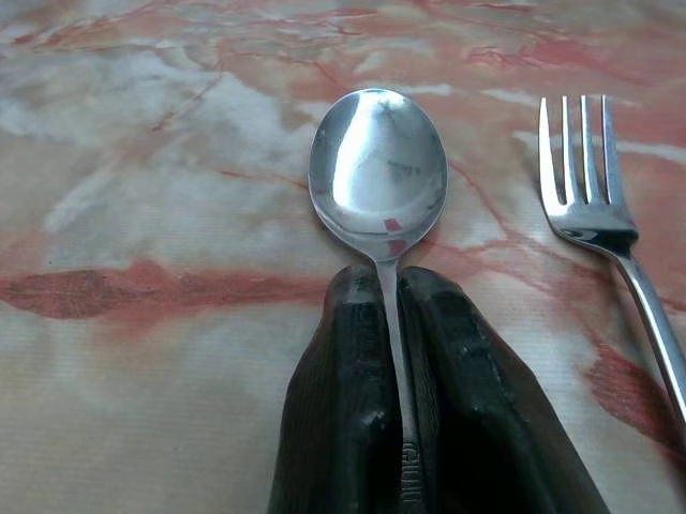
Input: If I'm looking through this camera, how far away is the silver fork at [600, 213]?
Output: roughly 118 millimeters
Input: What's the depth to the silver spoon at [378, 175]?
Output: roughly 128 millimeters
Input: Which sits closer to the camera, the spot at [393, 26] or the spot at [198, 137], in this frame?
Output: the spot at [198, 137]
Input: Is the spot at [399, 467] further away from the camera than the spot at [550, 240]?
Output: no
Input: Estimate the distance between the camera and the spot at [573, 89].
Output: roughly 166 millimeters
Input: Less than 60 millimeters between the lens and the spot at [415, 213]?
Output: no
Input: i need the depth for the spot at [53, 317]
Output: roughly 109 millimeters
